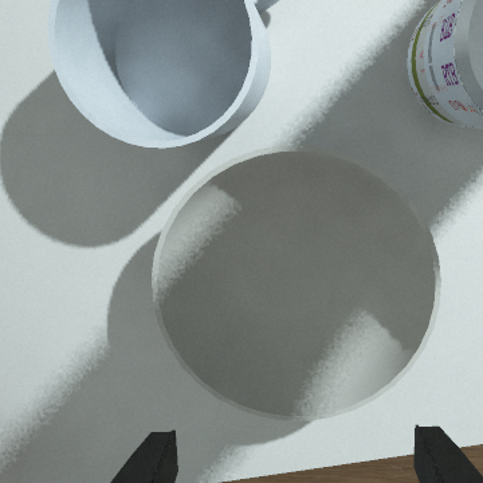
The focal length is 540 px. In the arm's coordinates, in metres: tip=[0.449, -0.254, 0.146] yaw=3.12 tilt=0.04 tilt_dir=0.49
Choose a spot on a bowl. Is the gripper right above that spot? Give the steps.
Bowl: at (295, 282)
Spot straight below the gripper: (302, 262)
Offset right in the picture ≈ -0.005 m
Offset up in the picture ≈ -0.013 m
Picture right, in the arm's axes = (cos(yaw), sin(yaw)) = (cos(3.12), sin(3.12)) = (-1.000, 0.022)
Picture up, in the arm's axes = (-sin(yaw), cos(yaw)) = (-0.022, -1.000)
Move = offset right · picture right + offset up · picture up = -0.005 · (-1.000, 0.022) + (-0.013) · (-0.022, -1.000) = (0.005, 0.013) m
Goal = tip + move = (0.449, -0.254) + (0.005, 0.013) = (0.454, -0.241) m
Length of the move = √(0.005² + 0.013²) = 0.014 m
Lined up (within 0.02 m)? 0.014 < 0.02, so yes
